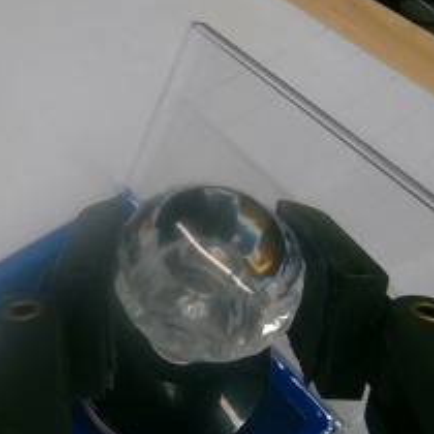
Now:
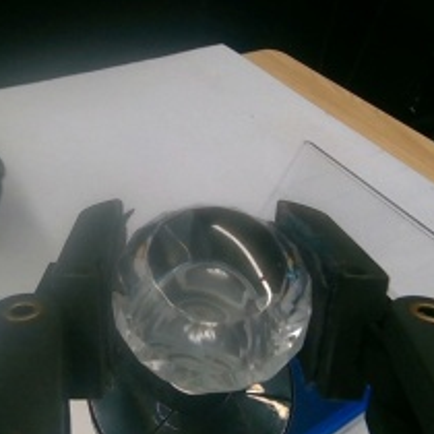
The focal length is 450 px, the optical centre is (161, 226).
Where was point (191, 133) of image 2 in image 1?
[59, 24]
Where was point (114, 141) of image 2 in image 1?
out of view
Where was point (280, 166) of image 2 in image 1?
[186, 63]
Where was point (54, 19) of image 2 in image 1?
out of view
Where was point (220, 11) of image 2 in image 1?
out of view
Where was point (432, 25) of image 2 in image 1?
out of view
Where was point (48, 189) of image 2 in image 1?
out of view
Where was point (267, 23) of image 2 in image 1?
out of view
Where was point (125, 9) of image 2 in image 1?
out of view
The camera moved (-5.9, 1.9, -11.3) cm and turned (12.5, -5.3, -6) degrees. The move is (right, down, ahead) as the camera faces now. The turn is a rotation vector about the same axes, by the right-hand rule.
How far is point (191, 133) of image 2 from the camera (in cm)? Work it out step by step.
In image 1: (59, 24)
Lens distortion: small
Without the rotation = (59, 24) rotated by (-12.5, 5.3, 6) degrees = (122, 128)
Disparity in x = 122 - 191 = -69 px
Pixels from centre = 122 - 161 = -39 px
Depth = (focal length · move right - pixels from centre · move ahead) / disparity = (450 · (-5.9) - (-39) · (-11.3)) / (-69) = (-2655 - 440.7) / (-69) = -3095.7 / (-69) = 44.9 cm
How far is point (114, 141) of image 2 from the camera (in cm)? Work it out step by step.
In image 1: out of view, so can't triangulate
Estimated depth ≈ 43.1 cm
